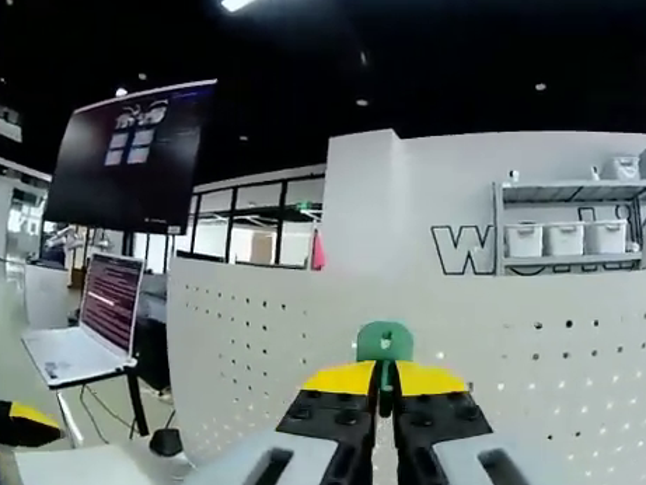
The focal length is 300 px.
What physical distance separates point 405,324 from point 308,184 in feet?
12.76

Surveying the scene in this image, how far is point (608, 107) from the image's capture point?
5.048 ft

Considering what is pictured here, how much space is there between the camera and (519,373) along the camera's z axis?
0.577 ft

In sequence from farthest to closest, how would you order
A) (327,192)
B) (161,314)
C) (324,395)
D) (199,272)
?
(327,192) > (161,314) > (199,272) > (324,395)

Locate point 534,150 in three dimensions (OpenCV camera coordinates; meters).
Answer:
(1.933, -0.847, 2.144)

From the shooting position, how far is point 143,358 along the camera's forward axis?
204.4 centimetres

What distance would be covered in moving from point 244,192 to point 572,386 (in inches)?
189.45

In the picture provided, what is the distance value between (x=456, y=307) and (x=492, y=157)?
2736 millimetres

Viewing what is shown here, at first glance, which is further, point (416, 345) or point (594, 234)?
point (594, 234)

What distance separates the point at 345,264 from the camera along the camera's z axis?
2.78m

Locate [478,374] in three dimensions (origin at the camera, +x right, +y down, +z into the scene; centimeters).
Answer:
(11.6, 10.7, 19.2)

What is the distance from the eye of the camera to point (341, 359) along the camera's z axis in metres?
0.25

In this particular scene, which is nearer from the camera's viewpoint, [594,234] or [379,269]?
[594,234]

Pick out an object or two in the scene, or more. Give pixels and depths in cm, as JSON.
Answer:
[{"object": "green hook", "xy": [386, 339], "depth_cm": 12.4}, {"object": "white pegboard", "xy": [503, 369], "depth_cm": 18.3}]

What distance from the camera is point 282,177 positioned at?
4.22 metres

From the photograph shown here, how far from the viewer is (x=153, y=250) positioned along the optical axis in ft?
16.95

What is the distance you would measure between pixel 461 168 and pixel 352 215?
1143 millimetres

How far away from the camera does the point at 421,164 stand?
274.1cm
